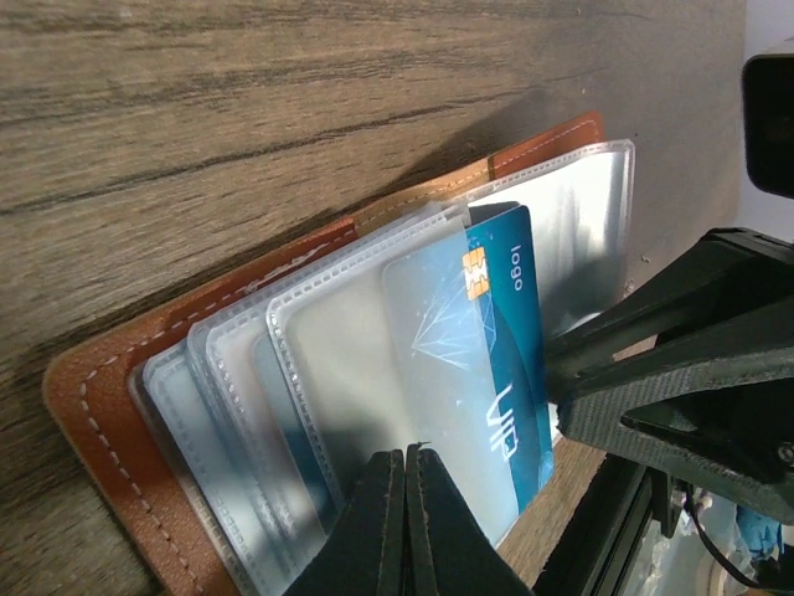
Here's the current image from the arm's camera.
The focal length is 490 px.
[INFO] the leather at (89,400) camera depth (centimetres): 6.4
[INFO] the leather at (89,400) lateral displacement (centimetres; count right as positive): -4.2
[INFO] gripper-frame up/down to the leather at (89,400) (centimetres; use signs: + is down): -3.3
